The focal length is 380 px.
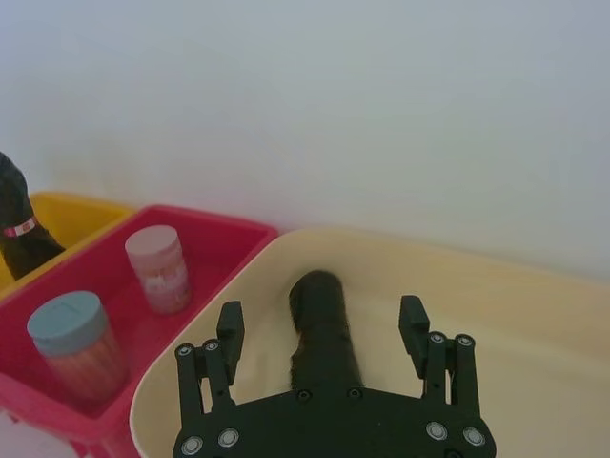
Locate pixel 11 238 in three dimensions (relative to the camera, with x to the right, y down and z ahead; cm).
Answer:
(-29.9, 0.9, 37.6)

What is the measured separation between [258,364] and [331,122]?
22.6 cm

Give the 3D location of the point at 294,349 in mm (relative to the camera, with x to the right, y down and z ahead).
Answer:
(-11, 113, 349)

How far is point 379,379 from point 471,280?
0.393 feet

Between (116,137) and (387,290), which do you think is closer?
(387,290)

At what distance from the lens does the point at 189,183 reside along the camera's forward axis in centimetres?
43.9

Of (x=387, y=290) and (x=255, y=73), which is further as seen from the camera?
(x=387, y=290)

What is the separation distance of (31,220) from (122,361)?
0.189 meters

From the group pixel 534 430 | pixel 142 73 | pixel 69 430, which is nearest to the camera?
pixel 69 430

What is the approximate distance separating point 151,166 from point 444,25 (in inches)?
13.39

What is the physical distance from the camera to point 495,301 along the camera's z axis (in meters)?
0.332

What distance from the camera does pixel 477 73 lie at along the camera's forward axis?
27.1cm

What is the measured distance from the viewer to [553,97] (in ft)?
0.853

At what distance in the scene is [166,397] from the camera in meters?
0.246

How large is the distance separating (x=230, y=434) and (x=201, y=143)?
1.145 feet

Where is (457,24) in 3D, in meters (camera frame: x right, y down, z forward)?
(0.105, -0.143, 0.259)

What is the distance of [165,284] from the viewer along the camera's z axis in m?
0.367

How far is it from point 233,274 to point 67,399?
165 millimetres

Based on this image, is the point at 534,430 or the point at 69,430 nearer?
the point at 69,430

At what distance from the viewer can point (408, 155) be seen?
0.325 m

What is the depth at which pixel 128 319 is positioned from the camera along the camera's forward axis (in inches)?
15.11

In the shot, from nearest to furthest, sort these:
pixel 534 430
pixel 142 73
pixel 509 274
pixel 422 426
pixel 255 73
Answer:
1. pixel 422 426
2. pixel 534 430
3. pixel 509 274
4. pixel 255 73
5. pixel 142 73

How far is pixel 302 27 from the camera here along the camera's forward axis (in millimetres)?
302
